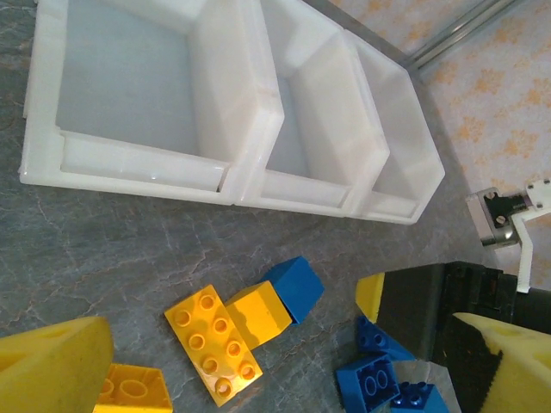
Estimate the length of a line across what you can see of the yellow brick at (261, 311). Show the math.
Physical size ≈ 3.1 cm
Edge pixels: (237, 326), (280, 301)
Apparent size = sqrt((280 - 237)^2 + (326 - 301)^2) = 50 px
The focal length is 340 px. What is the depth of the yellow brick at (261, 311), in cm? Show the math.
Depth = focal length * physical size / apparent size = 340 * 3.1 / 50 = 21.1 cm
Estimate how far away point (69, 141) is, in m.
0.161
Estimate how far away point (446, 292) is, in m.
0.203
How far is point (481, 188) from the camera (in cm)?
65.2
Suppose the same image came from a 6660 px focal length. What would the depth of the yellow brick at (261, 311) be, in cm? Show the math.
Depth = focal length * physical size / apparent size = 6660 * 3.1 / 50 = 412.9 cm
